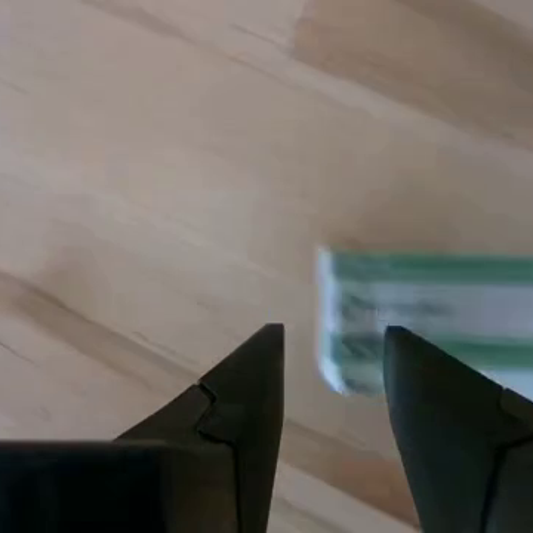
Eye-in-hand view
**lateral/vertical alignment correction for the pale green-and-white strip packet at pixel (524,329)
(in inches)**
Right 1.7 inches / up 0.2 inches.

